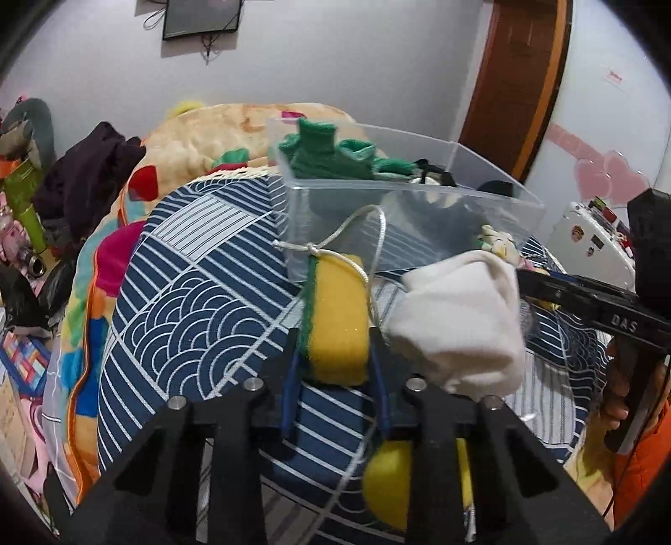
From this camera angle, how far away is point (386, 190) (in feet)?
0.424

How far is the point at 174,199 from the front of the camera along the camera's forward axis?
0.225 meters

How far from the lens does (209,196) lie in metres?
0.226

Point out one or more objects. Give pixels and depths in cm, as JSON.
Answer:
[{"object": "yellow sponge", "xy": [338, 319], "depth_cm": 11.2}, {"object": "colourful blanket", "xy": [218, 138], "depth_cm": 52.5}, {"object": "blue patterned tablecloth", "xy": [189, 302], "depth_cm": 13.7}, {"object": "white cloth", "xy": [456, 327], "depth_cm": 9.7}, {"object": "yellow ball", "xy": [386, 490], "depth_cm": 6.4}]

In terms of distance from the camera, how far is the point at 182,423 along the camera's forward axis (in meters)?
0.055

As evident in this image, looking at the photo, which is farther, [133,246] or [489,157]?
[489,157]

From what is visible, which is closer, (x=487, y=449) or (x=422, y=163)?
(x=487, y=449)

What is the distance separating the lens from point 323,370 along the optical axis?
10.8cm

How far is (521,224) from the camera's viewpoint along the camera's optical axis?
0.197m

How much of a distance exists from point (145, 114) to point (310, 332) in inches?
60.47

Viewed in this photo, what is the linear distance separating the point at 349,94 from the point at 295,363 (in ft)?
5.694

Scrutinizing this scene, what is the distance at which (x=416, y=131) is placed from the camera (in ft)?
5.902

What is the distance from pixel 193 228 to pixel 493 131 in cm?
222.1

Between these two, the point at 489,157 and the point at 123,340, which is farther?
the point at 489,157

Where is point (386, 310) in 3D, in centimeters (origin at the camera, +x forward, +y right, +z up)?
(16.1, 3.2, -2.5)

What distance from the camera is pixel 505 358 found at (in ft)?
0.294

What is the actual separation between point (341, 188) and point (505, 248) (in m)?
0.125

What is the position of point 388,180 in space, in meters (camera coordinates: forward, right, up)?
(0.132, 0.028, 0.050)
